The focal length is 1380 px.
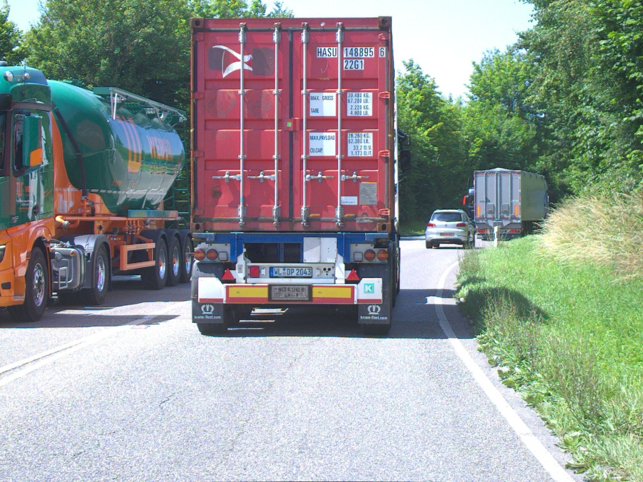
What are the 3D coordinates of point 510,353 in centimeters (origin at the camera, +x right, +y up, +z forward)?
(189, -112, 1378)

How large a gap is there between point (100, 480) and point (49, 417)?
2.34 metres

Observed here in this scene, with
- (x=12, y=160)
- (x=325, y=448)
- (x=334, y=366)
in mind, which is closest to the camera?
(x=325, y=448)

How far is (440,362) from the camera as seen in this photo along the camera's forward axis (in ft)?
45.6

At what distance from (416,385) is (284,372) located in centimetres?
148

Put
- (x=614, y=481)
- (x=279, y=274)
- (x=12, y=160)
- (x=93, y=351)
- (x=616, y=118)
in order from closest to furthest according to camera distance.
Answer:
1. (x=614, y=481)
2. (x=93, y=351)
3. (x=279, y=274)
4. (x=12, y=160)
5. (x=616, y=118)

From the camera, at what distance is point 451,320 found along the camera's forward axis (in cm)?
1908

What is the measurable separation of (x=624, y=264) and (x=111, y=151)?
972cm

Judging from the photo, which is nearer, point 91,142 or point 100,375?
point 100,375

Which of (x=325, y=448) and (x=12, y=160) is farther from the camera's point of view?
(x=12, y=160)

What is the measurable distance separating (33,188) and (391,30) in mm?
5793

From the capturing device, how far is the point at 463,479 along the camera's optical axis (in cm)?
784

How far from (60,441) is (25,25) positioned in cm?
3326

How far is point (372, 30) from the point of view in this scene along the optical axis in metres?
15.8

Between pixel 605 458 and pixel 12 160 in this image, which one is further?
pixel 12 160

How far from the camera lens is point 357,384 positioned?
471 inches

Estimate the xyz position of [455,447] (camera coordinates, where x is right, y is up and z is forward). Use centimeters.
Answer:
(86, -132, 887)

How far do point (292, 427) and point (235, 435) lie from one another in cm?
45

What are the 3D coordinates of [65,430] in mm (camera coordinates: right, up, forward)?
(-1760, -1297, 9469)

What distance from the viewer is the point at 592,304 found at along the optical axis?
19330 millimetres

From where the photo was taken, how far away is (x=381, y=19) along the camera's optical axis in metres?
15.8

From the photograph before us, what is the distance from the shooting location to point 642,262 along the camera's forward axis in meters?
22.3

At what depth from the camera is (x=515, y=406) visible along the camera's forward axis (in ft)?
35.2
